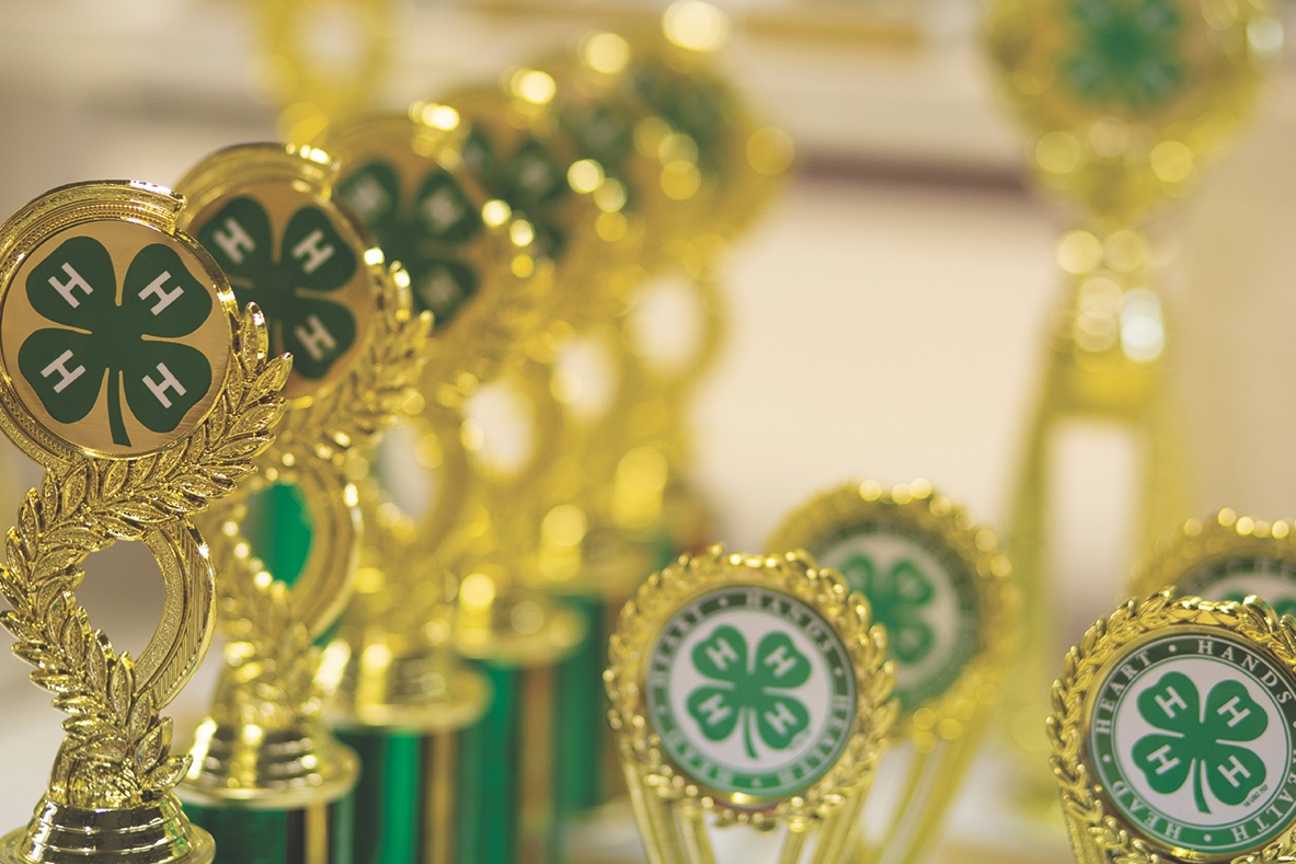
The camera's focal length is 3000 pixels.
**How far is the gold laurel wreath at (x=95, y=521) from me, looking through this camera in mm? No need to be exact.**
585 millimeters

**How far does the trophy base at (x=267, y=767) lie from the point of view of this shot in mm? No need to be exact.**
635 millimeters

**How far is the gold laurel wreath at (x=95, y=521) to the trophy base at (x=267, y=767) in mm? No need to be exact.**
79 millimeters

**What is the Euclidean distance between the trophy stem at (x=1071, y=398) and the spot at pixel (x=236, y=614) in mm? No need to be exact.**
311 millimeters

